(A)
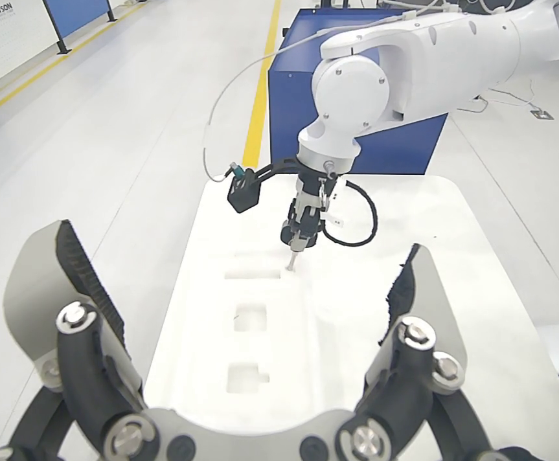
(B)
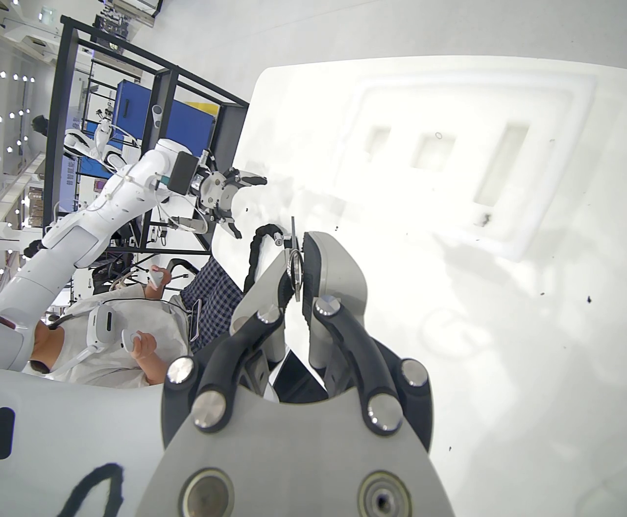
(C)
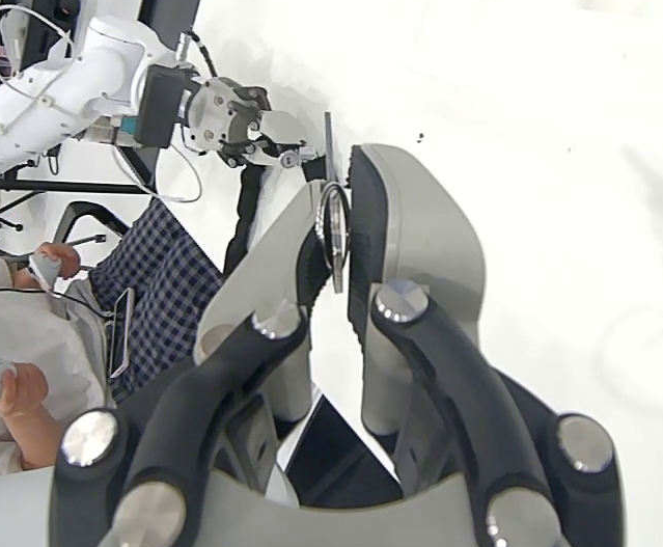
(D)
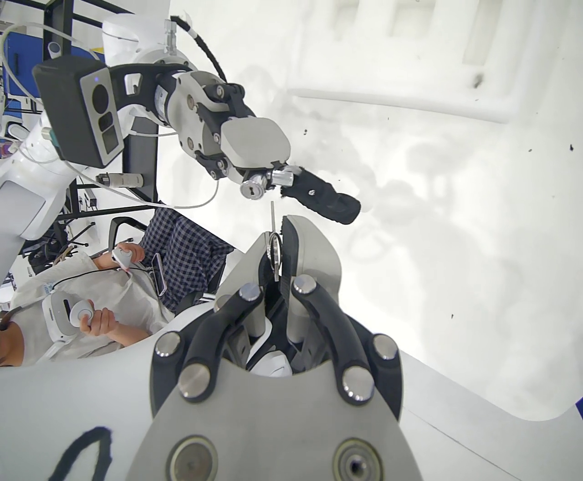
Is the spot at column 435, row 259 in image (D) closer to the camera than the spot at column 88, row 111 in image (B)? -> yep
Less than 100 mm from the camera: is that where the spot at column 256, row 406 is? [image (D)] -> yep
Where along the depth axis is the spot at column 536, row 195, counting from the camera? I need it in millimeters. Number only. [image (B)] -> 234
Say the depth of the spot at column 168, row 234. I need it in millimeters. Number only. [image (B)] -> 2791
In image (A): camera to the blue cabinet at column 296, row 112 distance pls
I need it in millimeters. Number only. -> 760
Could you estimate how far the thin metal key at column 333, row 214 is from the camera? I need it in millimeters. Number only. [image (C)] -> 114
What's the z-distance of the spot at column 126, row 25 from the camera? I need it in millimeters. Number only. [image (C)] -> 501
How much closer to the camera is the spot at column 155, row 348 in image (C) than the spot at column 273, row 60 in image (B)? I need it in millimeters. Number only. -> 654
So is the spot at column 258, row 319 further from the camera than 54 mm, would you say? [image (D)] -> yep
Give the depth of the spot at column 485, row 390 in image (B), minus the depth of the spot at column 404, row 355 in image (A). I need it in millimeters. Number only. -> 202
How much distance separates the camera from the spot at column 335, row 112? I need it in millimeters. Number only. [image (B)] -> 463
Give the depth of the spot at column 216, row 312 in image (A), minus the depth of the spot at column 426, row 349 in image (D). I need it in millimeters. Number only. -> 138
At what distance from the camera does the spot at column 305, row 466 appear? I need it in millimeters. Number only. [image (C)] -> 1022
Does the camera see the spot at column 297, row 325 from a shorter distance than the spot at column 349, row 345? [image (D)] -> nope
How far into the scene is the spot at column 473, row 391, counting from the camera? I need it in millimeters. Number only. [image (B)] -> 292
